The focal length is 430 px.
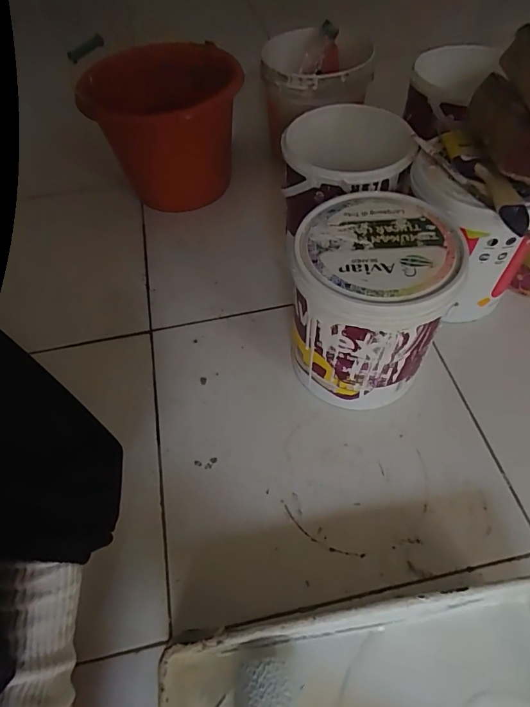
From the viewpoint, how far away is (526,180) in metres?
0.459

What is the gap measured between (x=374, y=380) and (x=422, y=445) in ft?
0.357

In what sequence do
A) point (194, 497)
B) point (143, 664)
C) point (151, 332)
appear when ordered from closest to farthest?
point (143, 664)
point (194, 497)
point (151, 332)

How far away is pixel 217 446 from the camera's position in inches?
21.30

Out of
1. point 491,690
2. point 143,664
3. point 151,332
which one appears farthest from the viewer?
point 151,332

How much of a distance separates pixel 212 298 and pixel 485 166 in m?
0.410

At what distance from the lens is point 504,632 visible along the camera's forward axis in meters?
0.384

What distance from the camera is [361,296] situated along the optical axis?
406 mm

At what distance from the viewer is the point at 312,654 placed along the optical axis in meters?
0.386

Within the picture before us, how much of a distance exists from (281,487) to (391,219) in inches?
12.90

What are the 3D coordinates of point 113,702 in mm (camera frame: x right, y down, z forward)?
(-142, 328, 401)

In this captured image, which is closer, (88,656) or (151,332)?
(88,656)

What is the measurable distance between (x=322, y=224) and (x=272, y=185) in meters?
0.486

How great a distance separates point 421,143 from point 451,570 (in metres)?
0.507

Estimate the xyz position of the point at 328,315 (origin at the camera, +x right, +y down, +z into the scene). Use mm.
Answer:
(63, -38, 429)

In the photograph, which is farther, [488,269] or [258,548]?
[488,269]

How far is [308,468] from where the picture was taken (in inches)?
20.35

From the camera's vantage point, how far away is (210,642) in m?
0.366

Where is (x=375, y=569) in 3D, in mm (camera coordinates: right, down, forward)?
(116, 228, 452)

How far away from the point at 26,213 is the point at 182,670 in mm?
758

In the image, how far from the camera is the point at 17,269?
0.617m

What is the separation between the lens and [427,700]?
1.192 feet

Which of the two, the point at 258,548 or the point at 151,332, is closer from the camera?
the point at 258,548
